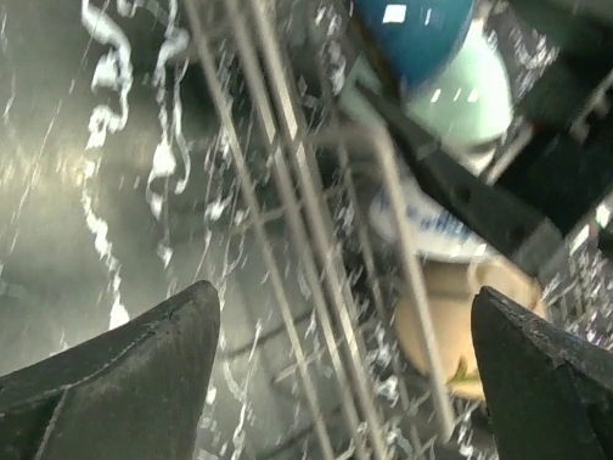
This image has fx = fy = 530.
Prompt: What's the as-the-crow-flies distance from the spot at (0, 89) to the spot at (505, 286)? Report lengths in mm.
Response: 339 mm

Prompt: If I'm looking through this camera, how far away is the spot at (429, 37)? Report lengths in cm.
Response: 22 cm

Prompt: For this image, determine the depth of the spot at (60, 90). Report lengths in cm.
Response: 32 cm

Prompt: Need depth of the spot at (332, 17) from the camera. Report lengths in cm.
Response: 42 cm

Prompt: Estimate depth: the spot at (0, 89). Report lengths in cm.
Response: 30 cm

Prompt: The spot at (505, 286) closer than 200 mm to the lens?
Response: no

